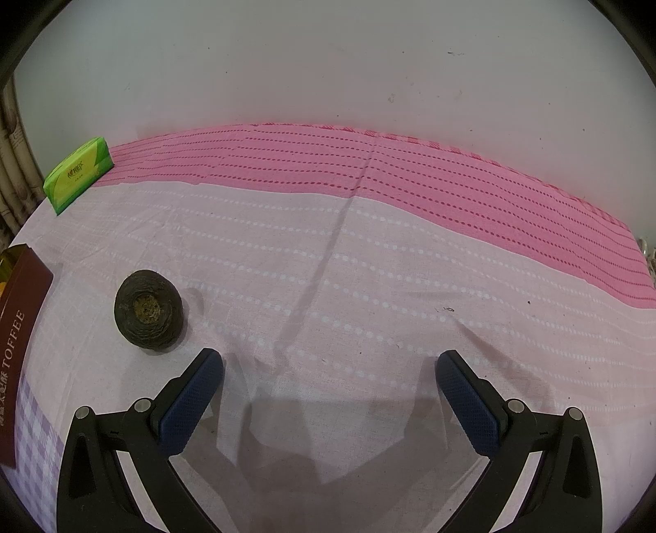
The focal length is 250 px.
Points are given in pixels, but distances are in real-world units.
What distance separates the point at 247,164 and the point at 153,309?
6.78 inches

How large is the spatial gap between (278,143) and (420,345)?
244 millimetres

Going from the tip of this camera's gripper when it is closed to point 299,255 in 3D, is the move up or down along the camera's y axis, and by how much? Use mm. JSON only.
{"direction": "up", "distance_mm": 50}

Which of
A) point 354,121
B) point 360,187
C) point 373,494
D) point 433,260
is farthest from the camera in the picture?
point 354,121

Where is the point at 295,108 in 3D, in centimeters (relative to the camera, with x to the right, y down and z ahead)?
(-4.3, -21.5, 26.5)

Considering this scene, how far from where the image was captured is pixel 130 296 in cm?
10.4

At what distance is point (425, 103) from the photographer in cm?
22.3

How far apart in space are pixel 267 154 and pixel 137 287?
0.607 feet

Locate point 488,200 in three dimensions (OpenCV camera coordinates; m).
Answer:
(0.149, -0.073, 0.193)

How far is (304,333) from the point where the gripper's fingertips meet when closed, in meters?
0.02

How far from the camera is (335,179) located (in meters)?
0.20

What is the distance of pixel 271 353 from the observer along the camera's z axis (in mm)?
115

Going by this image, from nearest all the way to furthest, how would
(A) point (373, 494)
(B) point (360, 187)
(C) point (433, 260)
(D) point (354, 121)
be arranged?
(A) point (373, 494), (C) point (433, 260), (B) point (360, 187), (D) point (354, 121)

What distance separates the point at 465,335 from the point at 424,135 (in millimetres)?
245

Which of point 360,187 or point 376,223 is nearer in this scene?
point 376,223

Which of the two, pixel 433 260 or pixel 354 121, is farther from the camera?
pixel 354 121

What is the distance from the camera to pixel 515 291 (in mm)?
137

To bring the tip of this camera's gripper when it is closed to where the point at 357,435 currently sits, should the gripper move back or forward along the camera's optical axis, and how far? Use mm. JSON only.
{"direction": "back", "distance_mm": 36}

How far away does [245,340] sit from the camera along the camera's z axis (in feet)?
0.39

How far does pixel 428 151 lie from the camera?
0.24m

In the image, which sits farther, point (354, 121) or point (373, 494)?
point (354, 121)

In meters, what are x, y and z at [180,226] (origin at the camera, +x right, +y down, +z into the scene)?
(-0.117, -0.041, 0.171)

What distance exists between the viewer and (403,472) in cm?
8.2

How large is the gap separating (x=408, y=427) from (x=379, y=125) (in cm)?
30.1

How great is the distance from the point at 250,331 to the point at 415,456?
100mm

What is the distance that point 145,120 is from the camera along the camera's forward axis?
0.985ft

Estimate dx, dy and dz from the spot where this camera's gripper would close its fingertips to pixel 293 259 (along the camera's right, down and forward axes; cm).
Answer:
(-2.2, -4.8, 2.0)
